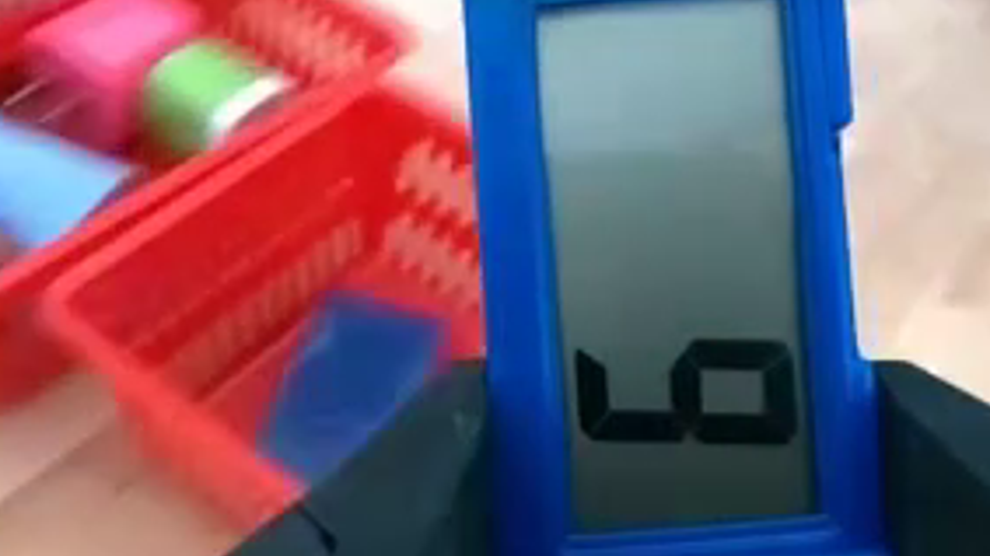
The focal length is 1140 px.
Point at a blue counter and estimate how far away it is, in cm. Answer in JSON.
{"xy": [666, 246], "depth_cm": 9.9}
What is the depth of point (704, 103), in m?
0.100
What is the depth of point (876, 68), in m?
0.456
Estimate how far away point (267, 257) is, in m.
0.287
